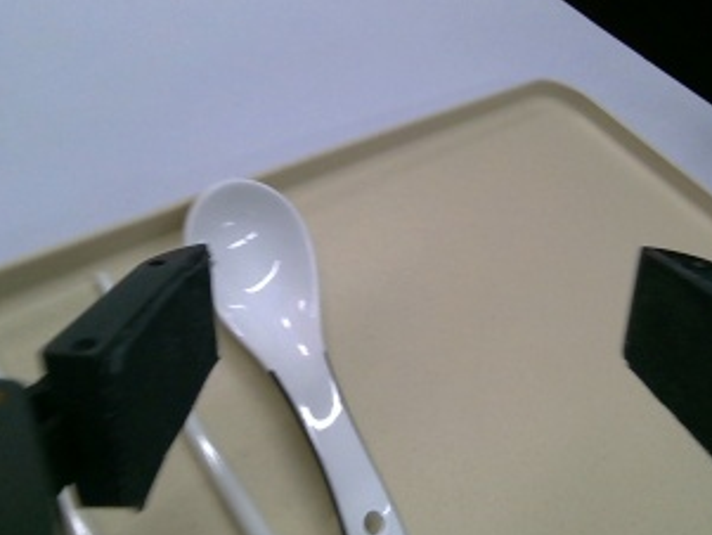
The beige tray at pixel (507,266) has a depth from the camera of 0.233 meters.
Point (188,8) lies at roughly 0.288 meters from the camera.
Of point (79,209) and point (244,434), the one in front from the camera's view is point (244,434).
